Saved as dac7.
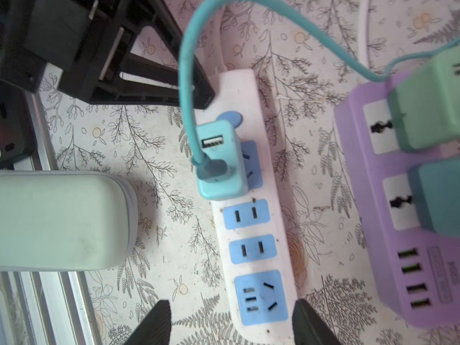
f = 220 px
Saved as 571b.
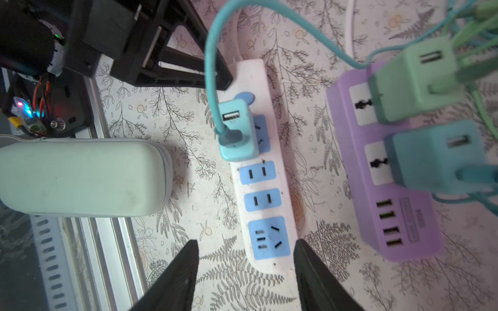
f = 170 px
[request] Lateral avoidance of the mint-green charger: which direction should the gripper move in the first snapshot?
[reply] Left
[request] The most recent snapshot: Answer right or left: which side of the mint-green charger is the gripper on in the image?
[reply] Left
